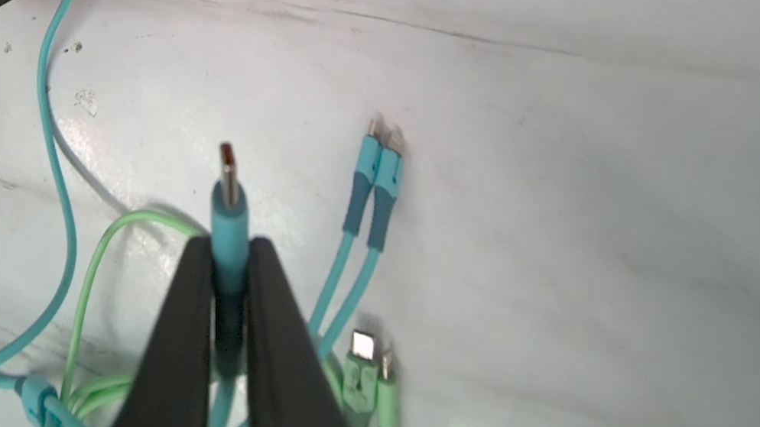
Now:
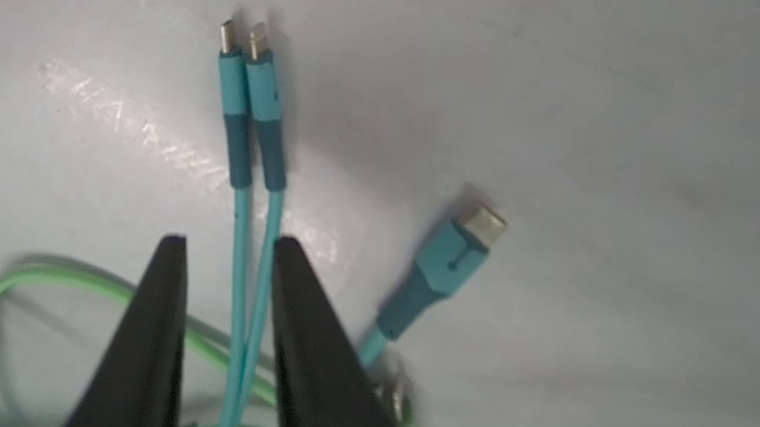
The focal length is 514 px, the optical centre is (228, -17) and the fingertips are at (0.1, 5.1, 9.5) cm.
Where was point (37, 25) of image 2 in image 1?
[211, 45]
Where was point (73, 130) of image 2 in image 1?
[218, 119]
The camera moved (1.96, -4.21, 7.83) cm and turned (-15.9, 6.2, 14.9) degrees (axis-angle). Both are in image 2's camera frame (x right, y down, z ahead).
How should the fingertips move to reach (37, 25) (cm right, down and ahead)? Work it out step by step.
Same point in image 1: (211, 45)
Lens distortion: small
With the camera's turn undone = (211, 45) rotated by (15.9, -6.2, -14.9) degrees = (153, -88)
Disparity in x = 153 - 37 = 116 px
Pixels from centre = 153 - 228 = -75 px
Depth = (focal length * move right - pixels from centre * move ahead) / disparity = (514 * 1.96 - (-75) * 7.83) / 116 = (1007.44 - (-587.25)) / 116 = 1594.69 / 116 = 13.7 cm
Right of the camera = (x - centre x) * depth / focal length = (37 - 228) * 13.7 / 514 = -5.1 cm
Down from the camera = (y - centre y) * depth / focal length = (25 - (-17)) * 13.7 / 514 = 1.1 cm
From the fingertips = (right, down, depth) - fingertips = (-5.1, 1.1, 13.7) - (0.1, 5.1, 9.5) = (-5.2, -4.0, 4.2) cm
Would the fingertips close on that exact spot? no
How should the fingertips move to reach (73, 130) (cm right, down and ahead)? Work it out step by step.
Same point in image 1: (218, 119)
Lens distortion: small
With the camera's turn undone = (218, 119) rotated by (15.9, -6.2, -14.9) degrees = (180, -20)
Disparity in y = -20 - 130 = -150 px
Pixels from centre = -20 - (-17) = -3 px
Depth = (focal length * move down - pixels from centre * move ahead) / disparity = (514 * (-4.21) - (-3) * 7.83) / (-150) = (-2163.94 - (-23.49)) / (-150) = -2140.45 / (-150) = 14.3 cm
Right of the camera ≈ -4.3 cm
Down from the camera ≈ 3.8 cm
From the fingertips = (right, down, depth) - fingertips = (-4.3, 3.8, 14.3) - (0.1, 5.1, 9.5) = (-4.4, -1.3, 4.8) cm
Would the fingertips close on that exact spot? no
